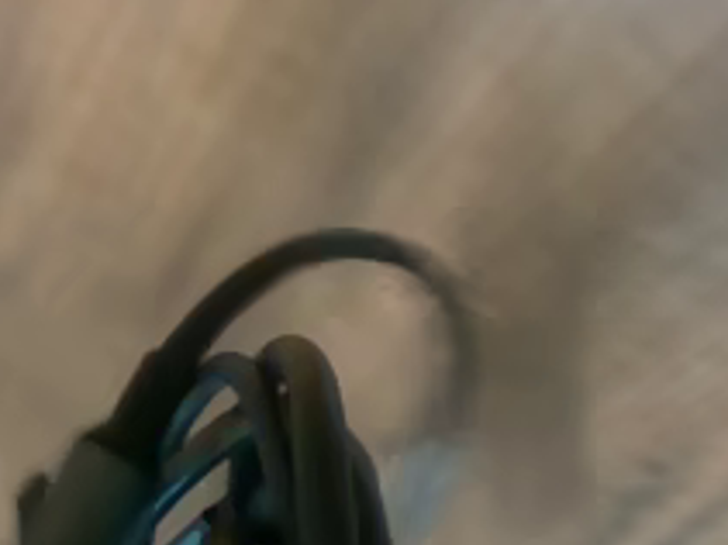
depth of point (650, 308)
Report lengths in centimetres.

19.9cm.

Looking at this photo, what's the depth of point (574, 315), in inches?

8.2in.

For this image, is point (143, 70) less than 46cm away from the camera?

Yes.

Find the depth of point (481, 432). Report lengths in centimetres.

23.9cm.

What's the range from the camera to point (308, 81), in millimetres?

223mm.

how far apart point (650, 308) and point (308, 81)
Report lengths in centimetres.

7.9cm.

